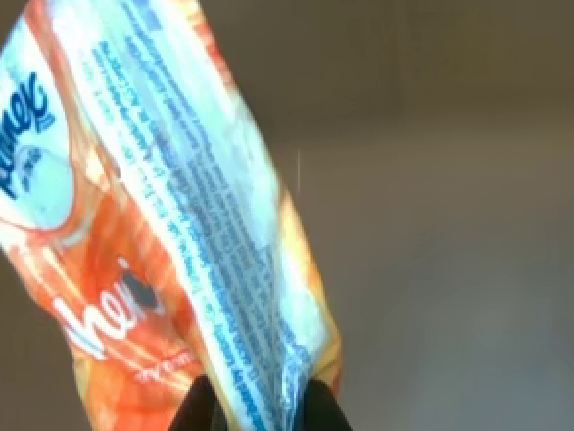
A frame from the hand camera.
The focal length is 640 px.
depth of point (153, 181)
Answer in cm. 8.7 cm.
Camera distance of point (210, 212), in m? 0.089 m.
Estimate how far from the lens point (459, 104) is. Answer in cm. 43.6 cm.
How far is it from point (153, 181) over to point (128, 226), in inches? 0.4 in.
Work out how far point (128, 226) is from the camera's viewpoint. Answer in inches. 3.7 in.
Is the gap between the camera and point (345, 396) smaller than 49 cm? Yes.
